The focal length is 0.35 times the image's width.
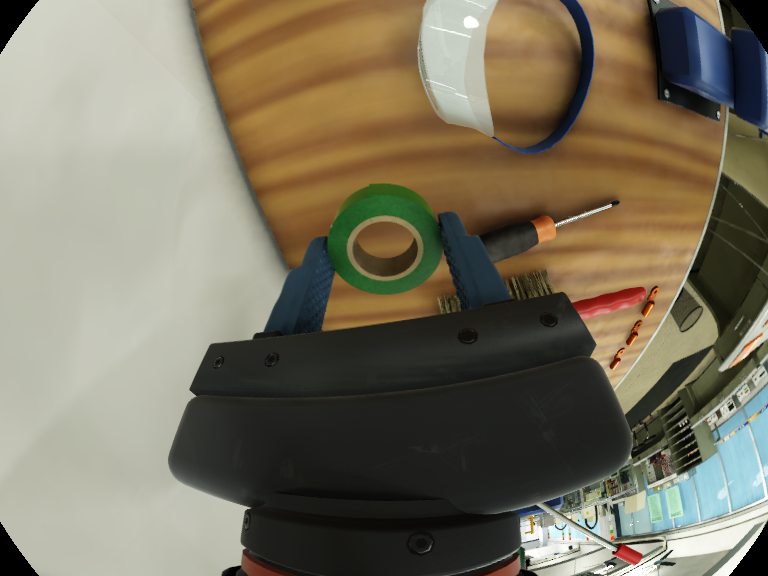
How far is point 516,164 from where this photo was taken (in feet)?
0.740

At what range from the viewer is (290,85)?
190 millimetres

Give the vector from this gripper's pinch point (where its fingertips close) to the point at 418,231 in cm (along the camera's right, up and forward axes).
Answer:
(1.7, 0.1, -1.5)

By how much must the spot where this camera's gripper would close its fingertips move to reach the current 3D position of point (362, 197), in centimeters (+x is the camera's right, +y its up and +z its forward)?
(-1.1, 1.7, -2.3)

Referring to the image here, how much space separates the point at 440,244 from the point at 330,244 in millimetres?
58

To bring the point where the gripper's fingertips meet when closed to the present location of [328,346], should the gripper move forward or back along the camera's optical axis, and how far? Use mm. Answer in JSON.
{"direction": "back", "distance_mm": 84}

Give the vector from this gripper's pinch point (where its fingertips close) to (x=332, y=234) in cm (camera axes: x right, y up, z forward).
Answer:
(-2.7, 0.0, -1.4)

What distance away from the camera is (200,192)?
19.1 cm

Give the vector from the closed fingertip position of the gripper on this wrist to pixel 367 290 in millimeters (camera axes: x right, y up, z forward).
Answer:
(-10, -29, 10)

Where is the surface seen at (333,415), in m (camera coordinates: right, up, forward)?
(-0.010, -0.026, 0.050)

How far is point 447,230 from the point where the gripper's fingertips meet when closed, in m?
0.040

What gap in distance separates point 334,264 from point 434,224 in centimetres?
5.9

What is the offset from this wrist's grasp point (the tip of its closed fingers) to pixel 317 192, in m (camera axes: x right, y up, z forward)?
(-0.069, 0.071, 0.113)

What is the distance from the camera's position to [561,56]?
5.69 inches

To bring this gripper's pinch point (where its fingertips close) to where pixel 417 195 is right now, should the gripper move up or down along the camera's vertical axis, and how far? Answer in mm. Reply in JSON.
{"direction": "up", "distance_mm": 22}

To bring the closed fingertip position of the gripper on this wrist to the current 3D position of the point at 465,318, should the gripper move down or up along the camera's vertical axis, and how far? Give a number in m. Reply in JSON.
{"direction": "down", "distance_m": 0.035}

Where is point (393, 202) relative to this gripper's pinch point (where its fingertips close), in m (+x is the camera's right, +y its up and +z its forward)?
(0.004, 0.013, -0.025)

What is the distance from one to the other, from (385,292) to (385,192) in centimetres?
6.1

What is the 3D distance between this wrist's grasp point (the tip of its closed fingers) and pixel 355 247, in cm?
1.7

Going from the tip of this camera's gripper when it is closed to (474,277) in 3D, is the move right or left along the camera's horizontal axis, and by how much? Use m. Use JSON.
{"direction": "right", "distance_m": 0.032}
